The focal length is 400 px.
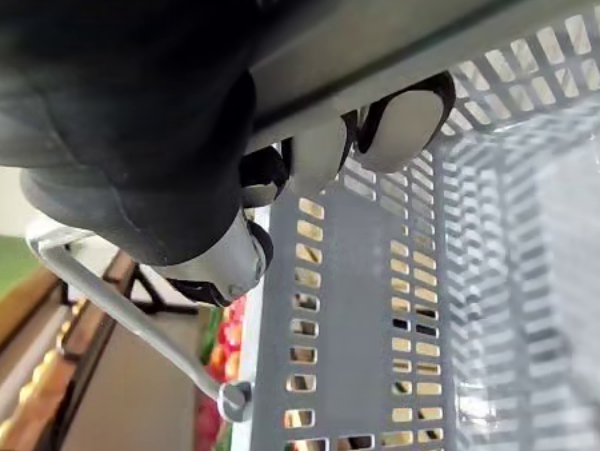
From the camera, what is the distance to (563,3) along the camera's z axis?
5.6 centimetres

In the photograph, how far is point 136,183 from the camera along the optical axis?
61 millimetres

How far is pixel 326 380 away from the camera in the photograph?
20.7 centimetres

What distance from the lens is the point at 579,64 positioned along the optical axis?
0.238 meters

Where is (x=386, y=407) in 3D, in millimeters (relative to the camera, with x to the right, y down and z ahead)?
(49, 105, 240)

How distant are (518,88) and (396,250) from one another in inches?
4.67

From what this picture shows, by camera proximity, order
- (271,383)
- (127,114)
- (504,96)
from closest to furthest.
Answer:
(127,114), (271,383), (504,96)

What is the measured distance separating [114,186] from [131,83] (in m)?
0.021

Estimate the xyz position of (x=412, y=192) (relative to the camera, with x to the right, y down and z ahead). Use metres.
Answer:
(0.077, -0.023, 0.295)

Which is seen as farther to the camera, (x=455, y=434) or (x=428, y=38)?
(x=455, y=434)

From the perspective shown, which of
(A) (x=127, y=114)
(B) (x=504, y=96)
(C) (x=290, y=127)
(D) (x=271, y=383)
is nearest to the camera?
(A) (x=127, y=114)

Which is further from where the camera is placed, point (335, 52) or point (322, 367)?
point (322, 367)

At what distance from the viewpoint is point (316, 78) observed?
6.9cm

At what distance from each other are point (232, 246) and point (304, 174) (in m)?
0.036

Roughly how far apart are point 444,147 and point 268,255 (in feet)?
0.756

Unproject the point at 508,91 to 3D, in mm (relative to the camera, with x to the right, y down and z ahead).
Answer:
(125, -81, 266)

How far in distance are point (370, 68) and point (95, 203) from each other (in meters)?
0.050

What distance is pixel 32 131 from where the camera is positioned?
50 mm

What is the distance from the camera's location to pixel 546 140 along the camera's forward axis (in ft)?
0.906

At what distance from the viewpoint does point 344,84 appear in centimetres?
7.0

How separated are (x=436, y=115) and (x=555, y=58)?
179 mm

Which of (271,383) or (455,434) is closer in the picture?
(271,383)

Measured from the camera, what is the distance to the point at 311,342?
8.03 inches
